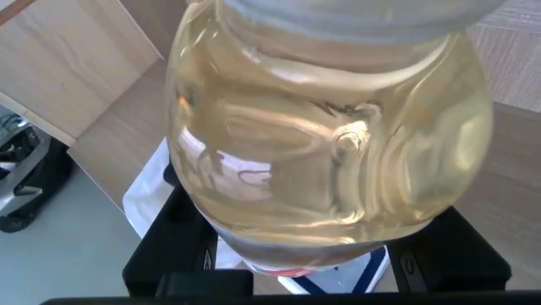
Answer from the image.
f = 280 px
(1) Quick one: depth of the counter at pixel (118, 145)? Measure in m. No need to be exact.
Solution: 0.60
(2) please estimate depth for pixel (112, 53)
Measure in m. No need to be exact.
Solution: 0.64
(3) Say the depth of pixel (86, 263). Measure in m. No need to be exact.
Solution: 1.28
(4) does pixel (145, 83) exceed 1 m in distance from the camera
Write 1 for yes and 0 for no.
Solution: 0
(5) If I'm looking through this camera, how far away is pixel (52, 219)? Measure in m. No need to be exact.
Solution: 1.49
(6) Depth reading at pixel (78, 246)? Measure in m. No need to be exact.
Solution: 1.35
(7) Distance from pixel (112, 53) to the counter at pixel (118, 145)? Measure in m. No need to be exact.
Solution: 0.22
